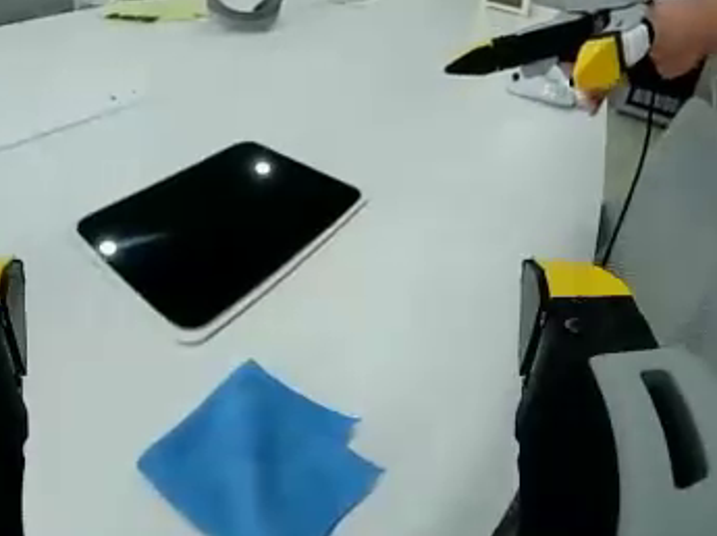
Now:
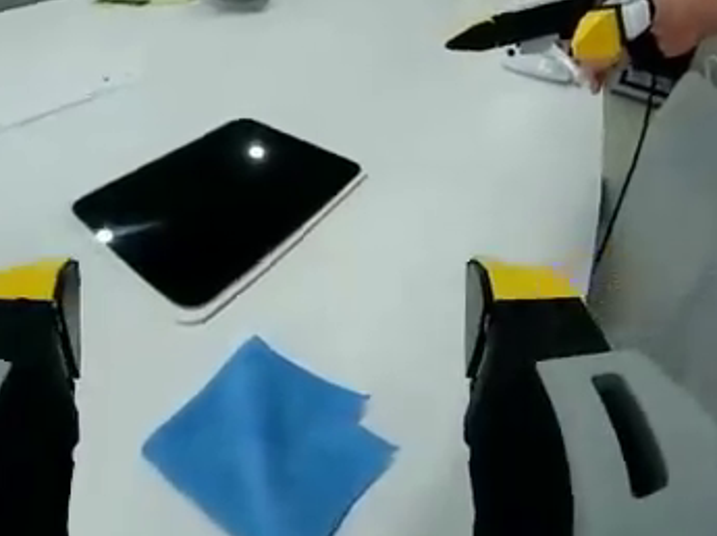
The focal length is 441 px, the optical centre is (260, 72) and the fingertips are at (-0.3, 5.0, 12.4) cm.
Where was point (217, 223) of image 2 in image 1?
[218, 245]
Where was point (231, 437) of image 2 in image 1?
[224, 456]
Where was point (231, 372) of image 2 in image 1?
[227, 394]
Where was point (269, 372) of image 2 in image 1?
[263, 395]
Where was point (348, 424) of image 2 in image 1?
[336, 447]
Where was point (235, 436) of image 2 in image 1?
[228, 455]
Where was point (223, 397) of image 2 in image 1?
[218, 418]
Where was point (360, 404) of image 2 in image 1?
[350, 427]
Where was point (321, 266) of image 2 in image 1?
[320, 292]
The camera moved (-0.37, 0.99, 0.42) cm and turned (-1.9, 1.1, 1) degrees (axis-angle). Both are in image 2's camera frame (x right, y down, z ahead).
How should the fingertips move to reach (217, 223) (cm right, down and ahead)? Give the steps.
Same point in image 1: (218, 245)
Lens distortion: small
Corrected for the turn = (218, 245) rotated by (1.9, -1.1, -1) degrees = (213, 229)
Disparity in y = 229 − 223 = 6 px, too small to triangulate
Estimated depth ≈ 33.4 cm
Right of the camera ≈ -3.4 cm
Down from the camera ≈ 12.0 cm
From the fingertips = (right, down, depth) − fingertips = (-3.4, 12.0, 33.4) − (-0.3, 5.0, 12.4) = (-3.1, 7.0, 21.0) cm
Between the fingers? no
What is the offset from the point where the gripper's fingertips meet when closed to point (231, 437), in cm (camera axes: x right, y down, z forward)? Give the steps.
Same point in image 1: (224, 456)
Lens distortion: too large to triangulate
Estimated depth ≈ 16.3 cm
Right of the camera ≈ -1.4 cm
Down from the camera ≈ 18.2 cm
From the fingertips = (right, down, depth) − fingertips = (-1.4, 18.2, 16.3) − (-0.3, 5.0, 12.4) = (-1.1, 13.2, 3.9) cm
Between the fingers? no
